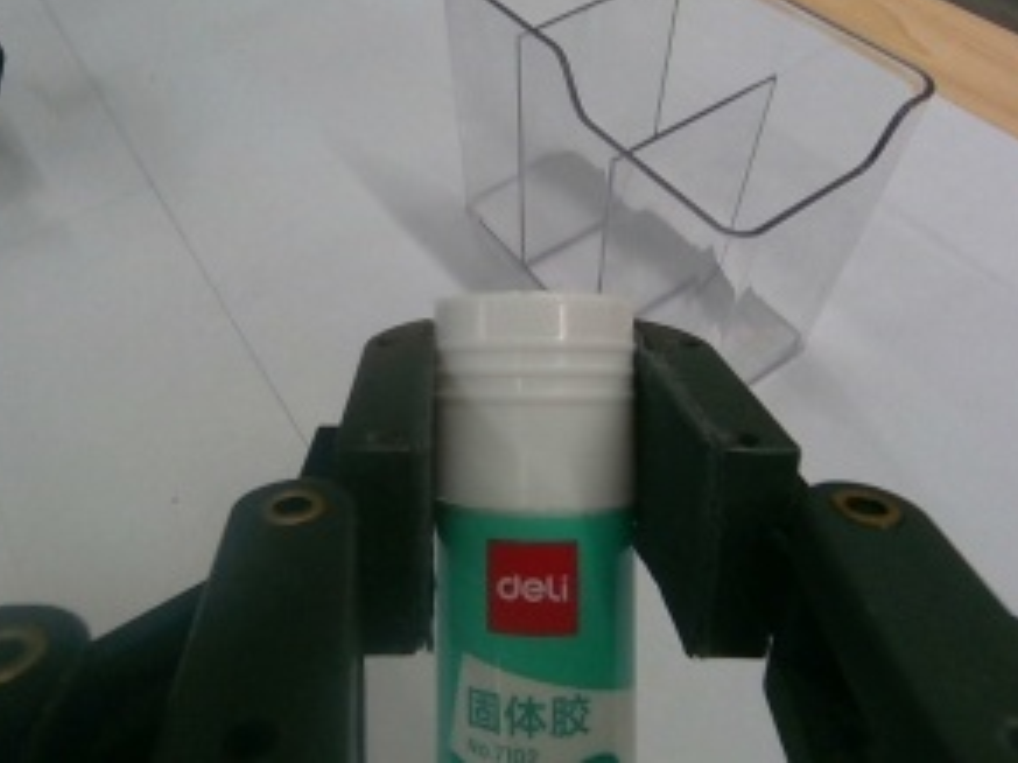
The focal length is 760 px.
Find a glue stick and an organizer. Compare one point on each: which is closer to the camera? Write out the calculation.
Glue stick: pixel (533, 386), depth ≈ 8.9 cm
Organizer: pixel (641, 176), depth ≈ 19.0 cm
Compare the depths: 8.9 < 19.0
Closer to the camera: glue stick
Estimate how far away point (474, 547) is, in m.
0.088
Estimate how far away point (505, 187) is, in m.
0.264
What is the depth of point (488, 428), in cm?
8.9
